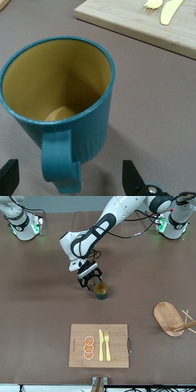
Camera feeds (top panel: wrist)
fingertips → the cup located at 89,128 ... 6.6 cm.
